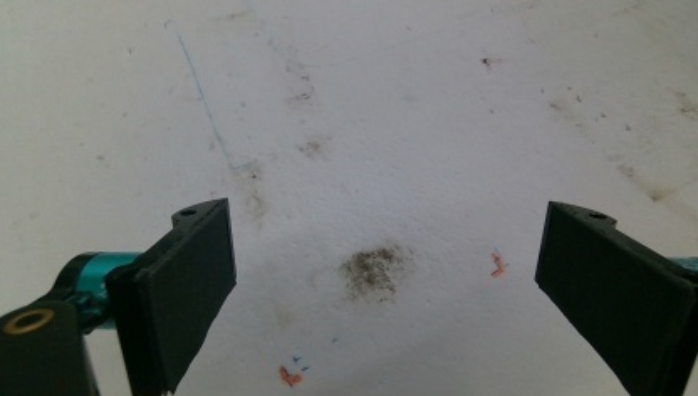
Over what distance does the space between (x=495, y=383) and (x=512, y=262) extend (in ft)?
0.168

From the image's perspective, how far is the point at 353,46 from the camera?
0.243 m

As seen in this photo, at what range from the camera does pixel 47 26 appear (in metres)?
0.257

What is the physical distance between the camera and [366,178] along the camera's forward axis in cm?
18.4

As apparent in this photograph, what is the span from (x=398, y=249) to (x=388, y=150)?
0.057 meters

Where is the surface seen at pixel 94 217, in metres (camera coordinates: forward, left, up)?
(0.172, 0.121, -0.009)

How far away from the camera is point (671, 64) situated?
233 mm

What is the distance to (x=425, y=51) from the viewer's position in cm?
24.0

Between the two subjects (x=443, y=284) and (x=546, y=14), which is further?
(x=546, y=14)

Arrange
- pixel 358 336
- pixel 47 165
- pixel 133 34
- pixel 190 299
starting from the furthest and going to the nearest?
pixel 133 34 > pixel 47 165 > pixel 358 336 > pixel 190 299

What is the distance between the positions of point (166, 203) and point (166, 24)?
155 millimetres

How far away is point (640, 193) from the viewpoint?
0.179 metres

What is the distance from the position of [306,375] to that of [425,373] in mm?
45

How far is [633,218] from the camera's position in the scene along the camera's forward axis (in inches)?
6.76

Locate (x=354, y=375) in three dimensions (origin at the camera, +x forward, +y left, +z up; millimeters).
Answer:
(135, -2, -66)

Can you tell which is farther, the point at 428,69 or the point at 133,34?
the point at 133,34

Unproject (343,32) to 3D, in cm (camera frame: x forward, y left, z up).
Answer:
(25.1, 0.4, 11.4)

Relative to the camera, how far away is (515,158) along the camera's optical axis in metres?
0.191

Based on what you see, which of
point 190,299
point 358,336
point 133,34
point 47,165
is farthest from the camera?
point 133,34

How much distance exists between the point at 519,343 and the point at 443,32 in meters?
0.203

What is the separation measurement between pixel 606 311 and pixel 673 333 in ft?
0.050

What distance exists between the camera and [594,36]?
250 millimetres
